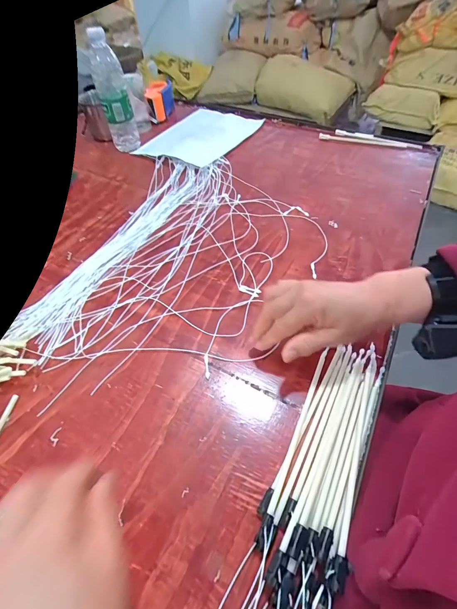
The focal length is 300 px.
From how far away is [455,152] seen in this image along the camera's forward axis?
1565mm

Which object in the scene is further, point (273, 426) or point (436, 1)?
point (436, 1)

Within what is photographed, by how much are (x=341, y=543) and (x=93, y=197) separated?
0.655m

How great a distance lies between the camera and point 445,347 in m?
0.293

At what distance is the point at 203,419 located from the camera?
1.091ft

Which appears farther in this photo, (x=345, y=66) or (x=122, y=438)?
(x=345, y=66)

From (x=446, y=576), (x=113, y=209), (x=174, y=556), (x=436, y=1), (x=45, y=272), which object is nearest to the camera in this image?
(x=446, y=576)

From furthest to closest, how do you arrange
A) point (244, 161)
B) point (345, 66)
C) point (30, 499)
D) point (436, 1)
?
point (345, 66), point (436, 1), point (244, 161), point (30, 499)

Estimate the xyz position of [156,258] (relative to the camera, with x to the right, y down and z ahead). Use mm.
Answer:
(-117, -74, 487)

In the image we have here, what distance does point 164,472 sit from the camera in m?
0.303

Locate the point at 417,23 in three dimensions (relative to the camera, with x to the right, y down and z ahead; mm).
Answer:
(1115, -1662, 1788)

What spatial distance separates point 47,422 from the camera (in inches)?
13.21

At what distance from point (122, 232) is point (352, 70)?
7.782 ft

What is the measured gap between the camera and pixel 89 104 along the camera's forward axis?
0.706 m

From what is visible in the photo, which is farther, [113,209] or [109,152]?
[109,152]

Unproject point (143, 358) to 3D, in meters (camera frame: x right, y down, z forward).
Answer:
(-0.107, 0.068, 0.380)

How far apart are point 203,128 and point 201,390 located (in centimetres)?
64.6

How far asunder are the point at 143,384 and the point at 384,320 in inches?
10.93

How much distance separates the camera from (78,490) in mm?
201

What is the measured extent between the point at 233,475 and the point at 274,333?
148 millimetres

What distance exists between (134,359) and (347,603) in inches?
11.80

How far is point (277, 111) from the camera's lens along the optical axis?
2.208m

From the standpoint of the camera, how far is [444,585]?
11.9 cm
